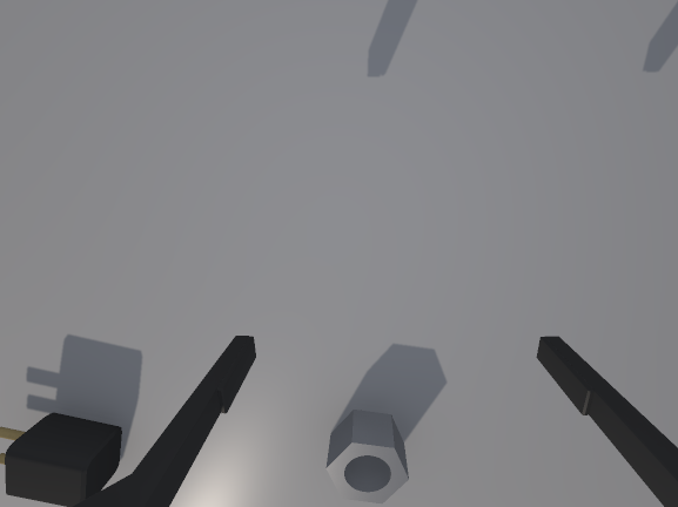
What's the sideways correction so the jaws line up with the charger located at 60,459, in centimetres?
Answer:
Looks like 16.9 cm to the left.
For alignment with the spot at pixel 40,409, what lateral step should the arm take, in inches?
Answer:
Around 8.0 in to the left.
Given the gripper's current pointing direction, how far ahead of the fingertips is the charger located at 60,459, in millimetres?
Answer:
Approx. 18 mm.
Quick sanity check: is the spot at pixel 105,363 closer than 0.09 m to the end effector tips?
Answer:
no
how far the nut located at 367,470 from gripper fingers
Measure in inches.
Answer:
approx 4.5 in
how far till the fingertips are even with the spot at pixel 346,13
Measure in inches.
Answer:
2.1 in from the fingertips.
